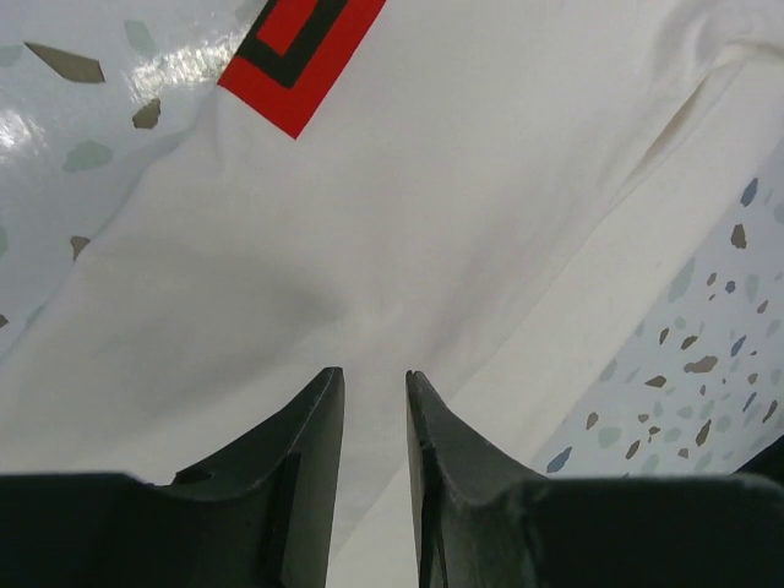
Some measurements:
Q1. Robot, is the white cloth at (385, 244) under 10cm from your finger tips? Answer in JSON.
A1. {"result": true}

